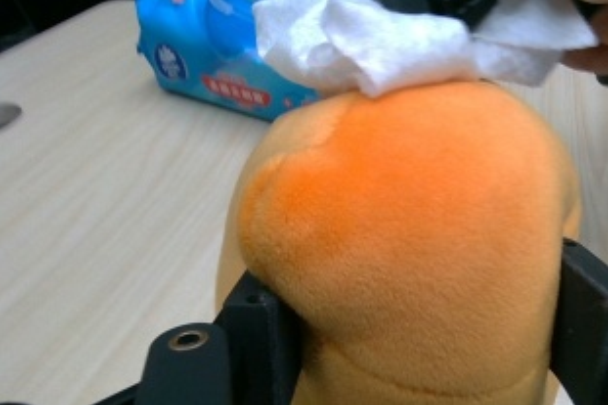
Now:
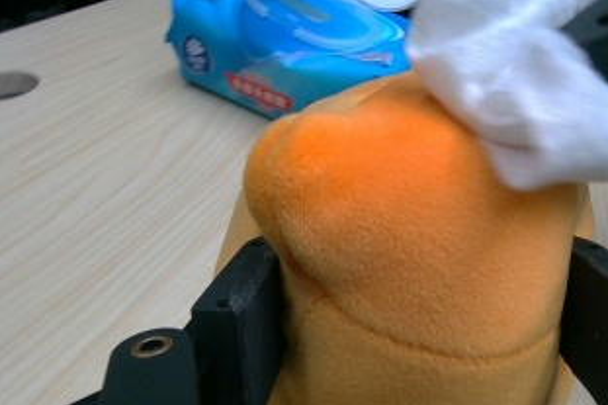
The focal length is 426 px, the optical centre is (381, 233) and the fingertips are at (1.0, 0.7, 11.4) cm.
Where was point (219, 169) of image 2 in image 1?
[209, 172]
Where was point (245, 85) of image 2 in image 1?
[221, 85]
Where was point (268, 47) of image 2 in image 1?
[238, 46]
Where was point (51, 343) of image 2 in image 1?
[76, 358]
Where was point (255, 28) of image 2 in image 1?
[222, 28]
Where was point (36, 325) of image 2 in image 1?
[58, 344]
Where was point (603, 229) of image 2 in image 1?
[587, 181]
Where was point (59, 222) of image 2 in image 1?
[64, 244]
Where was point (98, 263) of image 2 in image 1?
[107, 278]
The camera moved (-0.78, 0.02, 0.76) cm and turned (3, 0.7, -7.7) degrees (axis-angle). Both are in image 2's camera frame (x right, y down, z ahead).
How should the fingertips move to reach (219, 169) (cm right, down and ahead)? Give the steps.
In image 1: (209, 172)
Lens distortion: small
With the camera's turn undone = (209, 172) rotated by (-3, -0.7, 7.7) degrees = (212, 172)
Shift in x = 212 - 219 = -7 px, too small to triangulate
Depth: about 27.3 cm
Right of the camera = (x - centre x) * depth / focal length = (219 - 381) * 27.3 / 426 = -10.4 cm
Down from the camera = (y - centre y) * depth / focal length = (169 - 233) * 27.3 / 426 = -4.1 cm
From the fingertips = (right, down, depth) - fingertips = (-10.4, -4.1, 27.3) - (1.0, 0.7, 11.4) = (-11.4, -4.8, 15.9) cm
Between the fingers? no
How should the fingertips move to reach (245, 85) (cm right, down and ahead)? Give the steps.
In image 1: (221, 85)
Lens distortion: small
With the camera's turn undone = (221, 85) rotated by (-3, -0.7, 7.7) degrees = (238, 89)
Shift in x = 238 - 245 = -7 px, too small to triangulate
Depth: about 30.2 cm
Right of the camera = (x - centre x) * depth / focal length = (245 - 381) * 30.2 / 426 = -9.6 cm
Down from the camera = (y - centre y) * depth / focal length = (85 - 233) * 30.2 / 426 = -10.5 cm
From the fingertips = (right, down, depth) - fingertips = (-9.6, -10.5, 30.2) - (1.0, 0.7, 11.4) = (-10.6, -11.2, 18.8) cm
Between the fingers? no
